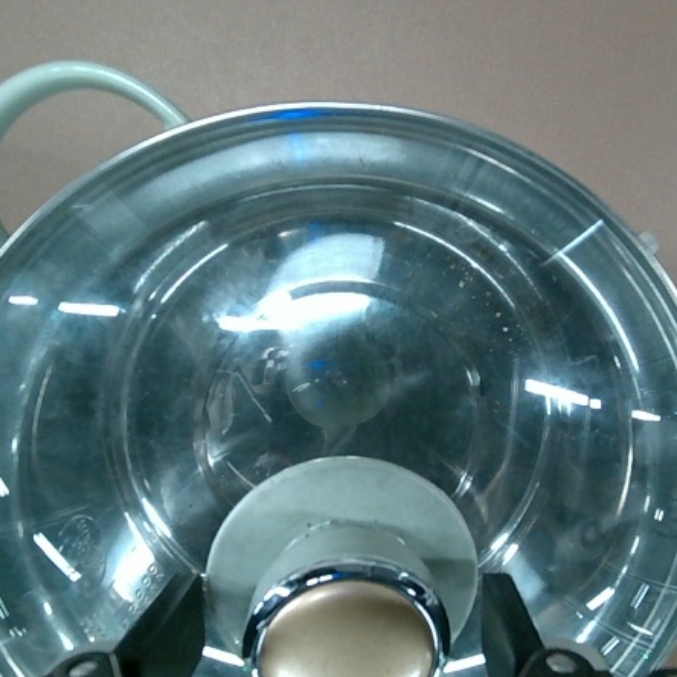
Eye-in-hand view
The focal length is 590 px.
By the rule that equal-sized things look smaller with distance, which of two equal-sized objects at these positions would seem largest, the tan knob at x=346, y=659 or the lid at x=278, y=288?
the tan knob
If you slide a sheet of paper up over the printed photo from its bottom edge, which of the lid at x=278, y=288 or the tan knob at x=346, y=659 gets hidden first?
the tan knob
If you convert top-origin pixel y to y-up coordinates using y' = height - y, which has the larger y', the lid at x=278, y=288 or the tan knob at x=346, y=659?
the lid
